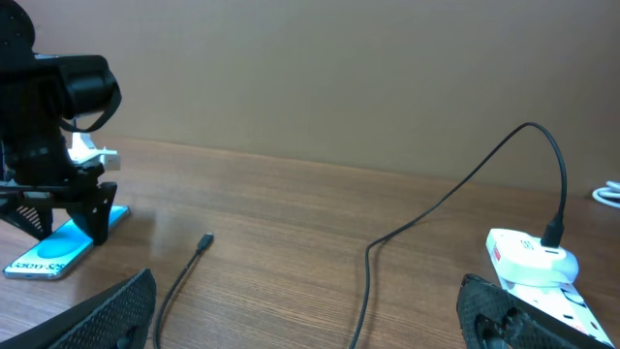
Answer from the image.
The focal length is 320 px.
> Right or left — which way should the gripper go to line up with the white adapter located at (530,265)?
Right.
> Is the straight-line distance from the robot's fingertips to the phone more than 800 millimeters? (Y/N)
N.
